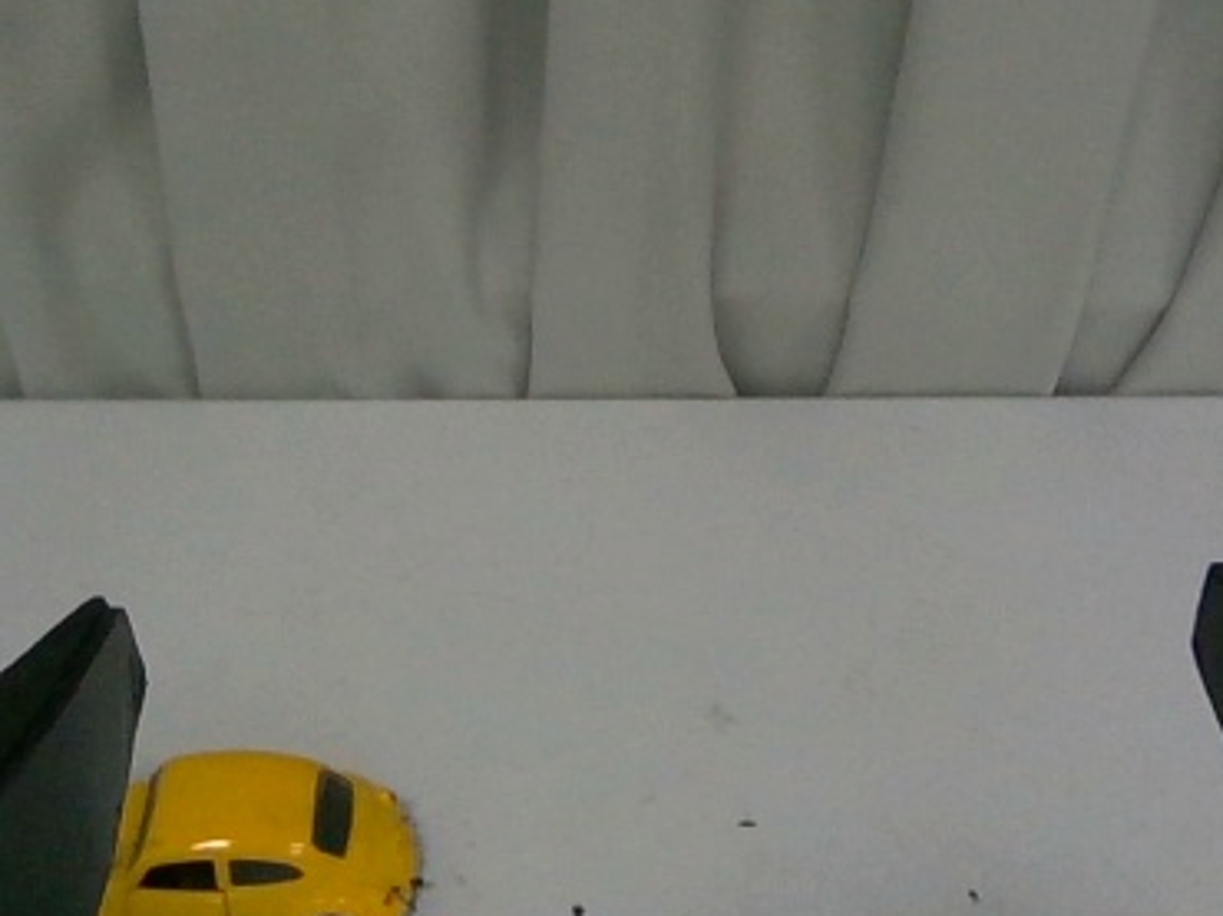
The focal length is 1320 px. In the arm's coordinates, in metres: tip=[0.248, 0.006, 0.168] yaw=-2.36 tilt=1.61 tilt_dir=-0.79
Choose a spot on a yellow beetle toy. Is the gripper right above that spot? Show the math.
Yellow beetle toy: pixel (256, 848)
Going straight down, the gripper lands: below the picture
Error right in the picture ~ -0.076 m
Error up in the picture ~ 0.157 m
Picture right, in the arm's axes = (cos(yaw), sin(yaw)) = (cos(-2.36), sin(-2.36)) = (-0.710, -0.704)
Picture up, in the arm's axes = (-sin(yaw), cos(yaw)) = (0.704, -0.710)
Move = error right * picture right + error up * picture up = -0.076 * (-0.710, -0.704) + 0.157 * (0.704, -0.710) = (0.164, -0.058) m
Target = tip + move = (0.248, 0.006) + (0.164, -0.058) = (0.412, -0.052) m
Length of the move = sqrt(0.164**2 + (-0.058)**2) = 0.174 m
Lined up (within 0.02 m)? 0.174 >= 0.02, so no
